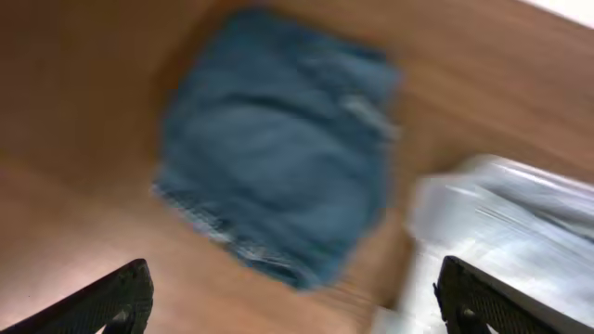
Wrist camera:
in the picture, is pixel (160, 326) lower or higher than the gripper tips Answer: Lower.
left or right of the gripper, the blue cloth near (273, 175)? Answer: Left.
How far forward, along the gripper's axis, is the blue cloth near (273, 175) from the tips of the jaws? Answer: 192 millimetres.
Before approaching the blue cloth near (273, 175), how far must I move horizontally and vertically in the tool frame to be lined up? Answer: 25 millimetres to the left, then 65 millimetres down.
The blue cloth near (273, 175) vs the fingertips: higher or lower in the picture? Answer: Higher.
